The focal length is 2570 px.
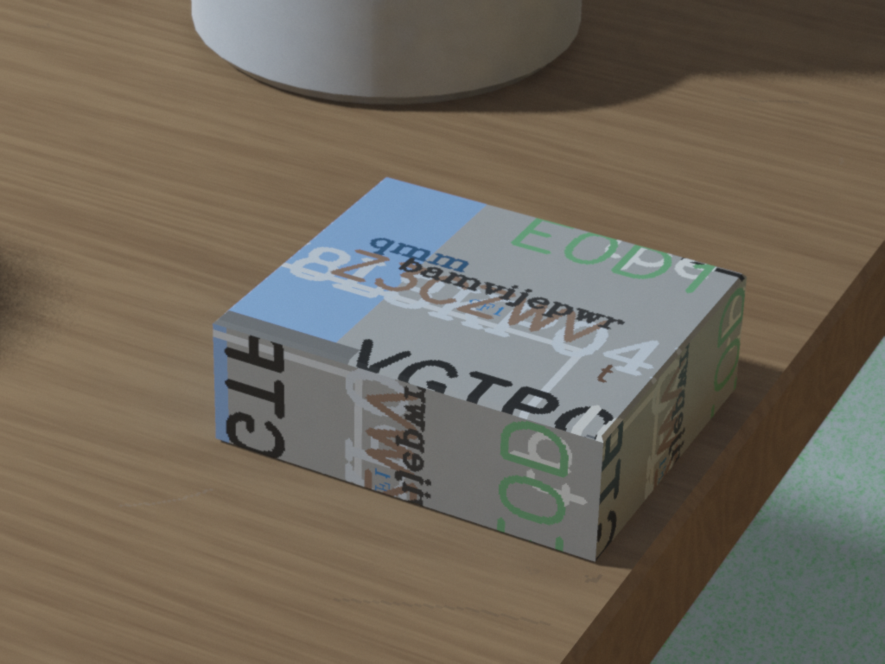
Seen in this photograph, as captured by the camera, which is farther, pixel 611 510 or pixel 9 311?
pixel 9 311

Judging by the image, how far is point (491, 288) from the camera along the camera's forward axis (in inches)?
20.38

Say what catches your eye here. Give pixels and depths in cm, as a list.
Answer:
- box (480, 363): 49.3 cm

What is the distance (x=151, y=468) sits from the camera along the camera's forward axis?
1.677 feet

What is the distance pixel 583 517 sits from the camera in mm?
483

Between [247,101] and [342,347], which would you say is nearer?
[342,347]

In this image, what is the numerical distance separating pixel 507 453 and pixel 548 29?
0.203m

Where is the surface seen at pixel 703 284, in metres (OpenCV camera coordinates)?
(0.053, -0.010, 0.521)

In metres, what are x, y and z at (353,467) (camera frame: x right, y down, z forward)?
(-0.017, 0.027, 0.505)

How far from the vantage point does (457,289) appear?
0.517 meters

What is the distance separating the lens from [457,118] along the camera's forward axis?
64.6 centimetres

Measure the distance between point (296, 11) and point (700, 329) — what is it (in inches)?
6.96

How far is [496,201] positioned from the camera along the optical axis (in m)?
0.609

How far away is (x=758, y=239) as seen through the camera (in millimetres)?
596

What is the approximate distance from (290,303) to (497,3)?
158 millimetres

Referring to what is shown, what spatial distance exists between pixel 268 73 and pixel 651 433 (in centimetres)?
19.7

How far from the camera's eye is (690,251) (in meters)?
0.591

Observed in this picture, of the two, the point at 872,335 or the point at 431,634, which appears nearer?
the point at 431,634
